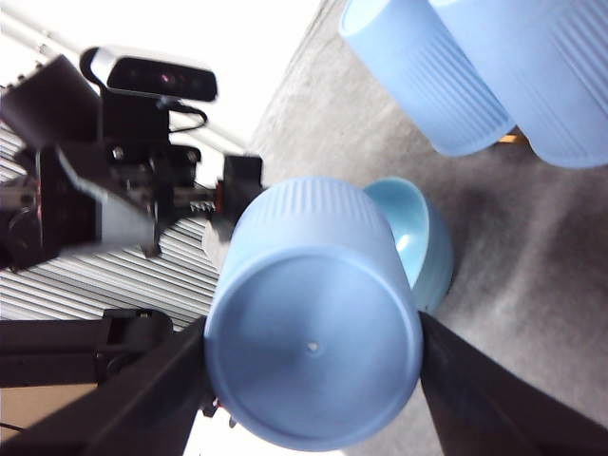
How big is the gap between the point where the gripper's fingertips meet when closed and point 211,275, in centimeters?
162.4

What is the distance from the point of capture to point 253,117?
37.42 inches

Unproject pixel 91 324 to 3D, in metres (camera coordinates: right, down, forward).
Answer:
(-0.234, 0.104, 0.459)

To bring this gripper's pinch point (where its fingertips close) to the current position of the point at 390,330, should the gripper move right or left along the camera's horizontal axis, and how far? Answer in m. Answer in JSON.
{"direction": "right", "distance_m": 0.019}

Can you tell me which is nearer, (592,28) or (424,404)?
(592,28)

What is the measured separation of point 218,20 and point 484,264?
0.75 m

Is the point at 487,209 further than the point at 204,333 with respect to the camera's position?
Yes

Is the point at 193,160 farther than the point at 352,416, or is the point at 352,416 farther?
the point at 193,160

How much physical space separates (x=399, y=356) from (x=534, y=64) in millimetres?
142

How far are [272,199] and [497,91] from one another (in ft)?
0.45

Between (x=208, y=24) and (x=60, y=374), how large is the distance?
0.68m

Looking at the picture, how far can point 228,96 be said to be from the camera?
2.998 feet

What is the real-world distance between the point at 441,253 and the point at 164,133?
0.635 feet

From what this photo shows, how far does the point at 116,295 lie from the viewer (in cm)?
156.2

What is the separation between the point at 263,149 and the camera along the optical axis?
778 mm

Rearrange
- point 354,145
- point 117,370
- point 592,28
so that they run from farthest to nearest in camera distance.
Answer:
1. point 354,145
2. point 117,370
3. point 592,28

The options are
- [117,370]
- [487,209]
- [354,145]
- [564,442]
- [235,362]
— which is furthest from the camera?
[354,145]

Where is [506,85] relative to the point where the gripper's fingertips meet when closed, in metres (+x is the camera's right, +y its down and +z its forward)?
(0.088, -0.094, 0.073)

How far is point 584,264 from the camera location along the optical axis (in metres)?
0.24

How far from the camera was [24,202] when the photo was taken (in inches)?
10.40

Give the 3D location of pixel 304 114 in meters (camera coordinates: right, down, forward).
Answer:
(-0.011, -0.179, 0.682)

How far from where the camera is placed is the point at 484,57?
188 millimetres

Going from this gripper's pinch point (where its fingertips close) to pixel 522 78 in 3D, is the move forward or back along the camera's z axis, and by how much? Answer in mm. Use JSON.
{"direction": "forward", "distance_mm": 64}

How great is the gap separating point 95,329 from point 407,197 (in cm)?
35.5

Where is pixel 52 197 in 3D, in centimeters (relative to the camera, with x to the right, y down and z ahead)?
(-14.0, -1.6, 23.3)

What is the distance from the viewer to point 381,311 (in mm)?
106

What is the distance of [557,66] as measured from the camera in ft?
0.58
